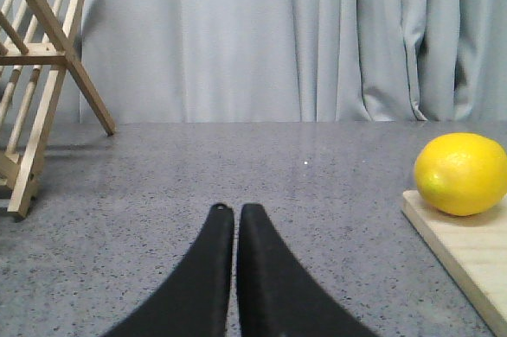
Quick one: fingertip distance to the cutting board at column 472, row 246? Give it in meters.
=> 0.260
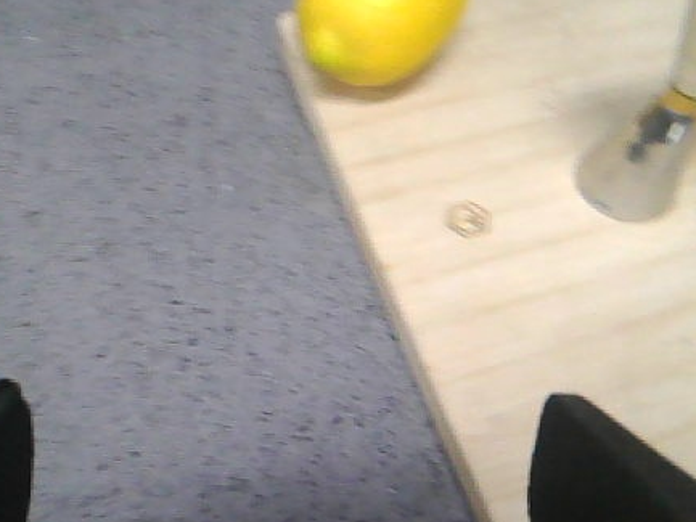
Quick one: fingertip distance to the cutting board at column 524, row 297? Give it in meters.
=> 0.197
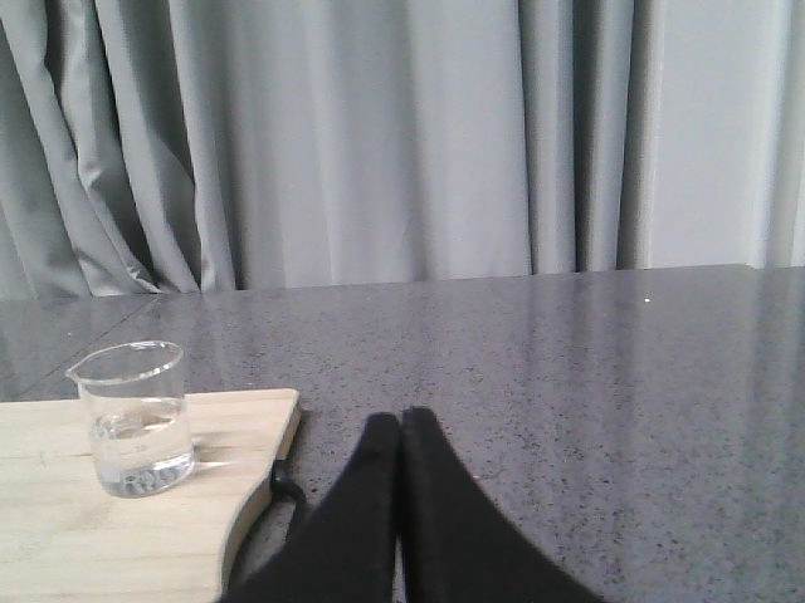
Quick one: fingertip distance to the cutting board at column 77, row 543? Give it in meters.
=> 0.211
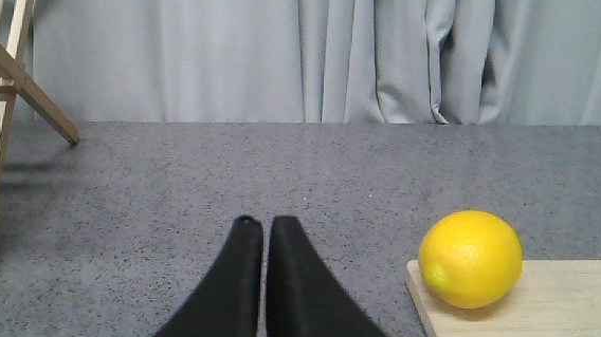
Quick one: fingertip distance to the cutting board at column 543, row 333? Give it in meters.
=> 0.345
